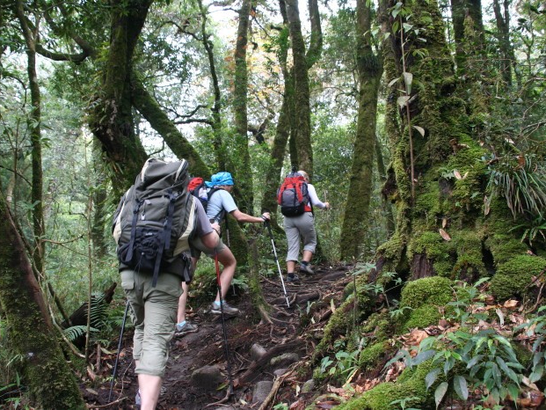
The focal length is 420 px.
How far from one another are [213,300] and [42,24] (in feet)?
23.1

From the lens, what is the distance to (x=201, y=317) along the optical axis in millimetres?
7026

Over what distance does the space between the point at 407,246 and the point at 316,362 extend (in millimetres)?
1392

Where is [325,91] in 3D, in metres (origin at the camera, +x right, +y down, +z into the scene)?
(3.04, -6.51, 24.37)

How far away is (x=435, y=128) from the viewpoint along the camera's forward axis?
4.32 metres

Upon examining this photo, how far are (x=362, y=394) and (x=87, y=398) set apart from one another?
3208 mm

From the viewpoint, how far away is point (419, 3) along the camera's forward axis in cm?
466

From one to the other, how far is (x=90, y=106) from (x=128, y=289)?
5354 millimetres

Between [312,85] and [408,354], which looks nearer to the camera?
[408,354]

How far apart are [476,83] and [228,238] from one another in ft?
14.8

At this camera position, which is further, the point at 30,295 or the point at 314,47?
the point at 314,47

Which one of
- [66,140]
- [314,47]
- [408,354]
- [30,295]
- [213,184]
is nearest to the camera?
[408,354]

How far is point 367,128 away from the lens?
1116 centimetres

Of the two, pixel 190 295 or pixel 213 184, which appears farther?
pixel 190 295

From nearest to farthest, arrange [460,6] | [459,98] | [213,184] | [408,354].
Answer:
1. [408,354]
2. [459,98]
3. [213,184]
4. [460,6]

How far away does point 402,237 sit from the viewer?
4.18 metres

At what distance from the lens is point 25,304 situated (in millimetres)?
3304

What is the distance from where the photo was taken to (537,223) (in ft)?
10.9

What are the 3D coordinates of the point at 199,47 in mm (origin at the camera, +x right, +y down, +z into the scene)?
(-3259, -6917, 18558)

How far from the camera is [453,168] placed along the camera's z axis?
4.05 metres

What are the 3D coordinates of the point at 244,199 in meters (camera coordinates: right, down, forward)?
(-0.74, -0.15, 11.04)

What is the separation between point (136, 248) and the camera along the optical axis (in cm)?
361

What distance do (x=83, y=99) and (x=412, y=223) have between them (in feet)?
25.2
